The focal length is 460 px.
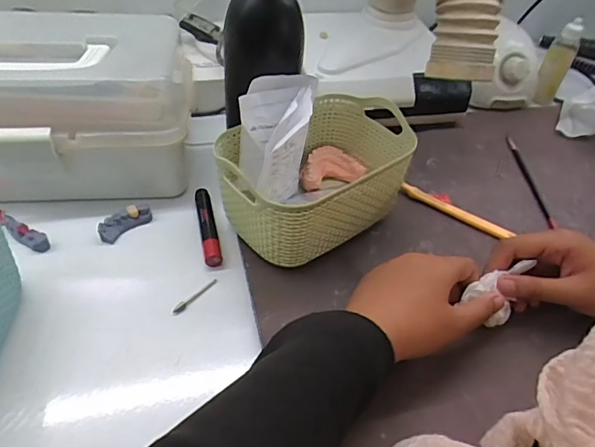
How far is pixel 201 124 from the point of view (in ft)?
1.802

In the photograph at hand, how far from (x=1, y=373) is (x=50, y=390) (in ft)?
0.130

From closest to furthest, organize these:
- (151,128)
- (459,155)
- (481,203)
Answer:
(151,128), (481,203), (459,155)

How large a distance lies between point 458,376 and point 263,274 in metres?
0.170

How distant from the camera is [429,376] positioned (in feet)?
1.118

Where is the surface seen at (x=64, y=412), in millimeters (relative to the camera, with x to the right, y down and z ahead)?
(-155, 126, 304)

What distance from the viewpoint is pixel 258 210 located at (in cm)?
35.3

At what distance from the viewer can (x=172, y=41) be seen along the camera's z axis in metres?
0.483

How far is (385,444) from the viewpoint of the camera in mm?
303

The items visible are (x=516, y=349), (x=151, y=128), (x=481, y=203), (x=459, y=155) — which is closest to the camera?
(x=516, y=349)

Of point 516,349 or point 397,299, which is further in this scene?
point 516,349

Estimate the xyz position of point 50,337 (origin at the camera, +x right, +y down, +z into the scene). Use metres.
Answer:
(-0.183, 0.085, 0.339)

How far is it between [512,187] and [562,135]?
138 mm

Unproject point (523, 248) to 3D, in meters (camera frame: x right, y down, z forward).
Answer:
(0.177, 0.020, 0.369)

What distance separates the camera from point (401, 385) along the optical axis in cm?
33.4

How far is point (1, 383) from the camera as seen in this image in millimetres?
314

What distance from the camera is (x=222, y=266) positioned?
0.400 m

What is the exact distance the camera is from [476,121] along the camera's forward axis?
0.587 m

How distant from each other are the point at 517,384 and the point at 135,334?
28.4 centimetres

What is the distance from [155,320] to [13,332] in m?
0.103

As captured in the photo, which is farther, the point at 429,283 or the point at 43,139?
the point at 43,139

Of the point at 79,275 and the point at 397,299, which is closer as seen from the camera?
the point at 397,299

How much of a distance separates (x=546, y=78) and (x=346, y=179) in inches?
12.88
